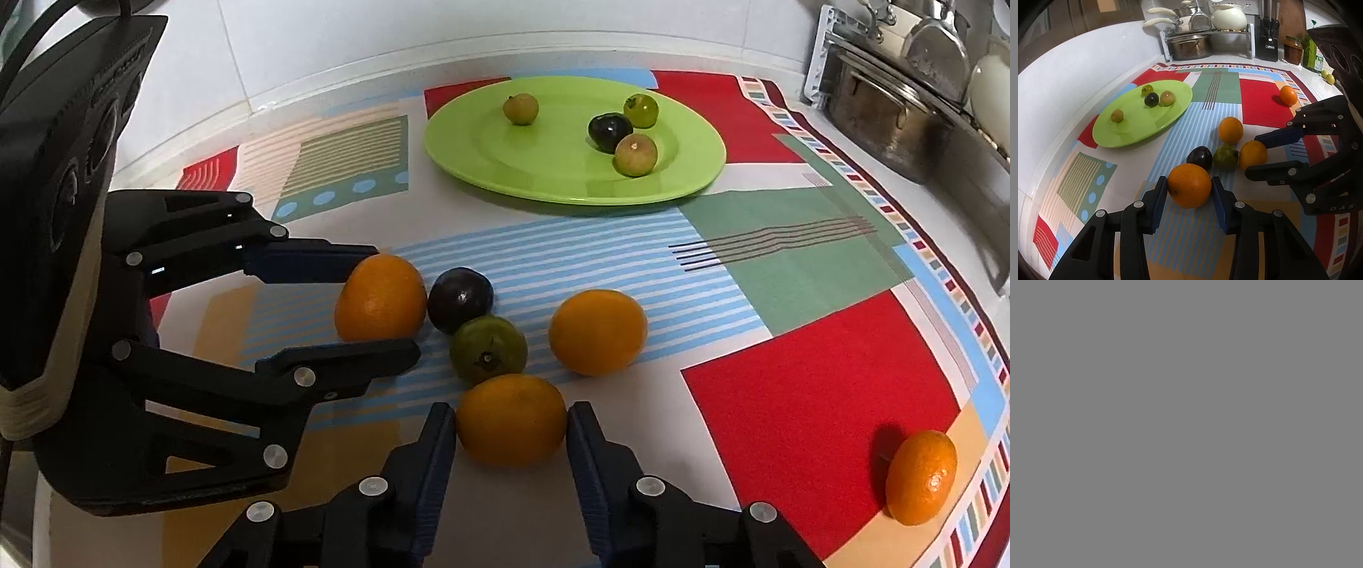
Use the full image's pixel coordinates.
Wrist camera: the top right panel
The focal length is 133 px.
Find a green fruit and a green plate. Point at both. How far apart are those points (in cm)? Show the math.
Green fruit: pixel (1225, 158), depth ≈ 12.5 cm
Green plate: pixel (1139, 127), depth ≈ 21.3 cm
Offset in the image plane ≈ 12.8 cm
Depth offset = 21.3 - 12.5 = 8.8 cm
Total distance = sqrt(offset in the image plane^2 + depth offset^2) = sqrt(12.8^2 + 8.8^2) = 15.5 cm
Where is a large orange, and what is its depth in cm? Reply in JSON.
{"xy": [1189, 186], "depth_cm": 10.0}
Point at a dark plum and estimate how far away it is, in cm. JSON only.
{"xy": [1200, 157], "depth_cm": 13.0}
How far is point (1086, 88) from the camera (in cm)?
23.6
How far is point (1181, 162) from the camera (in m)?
0.159
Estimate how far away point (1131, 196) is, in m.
0.139
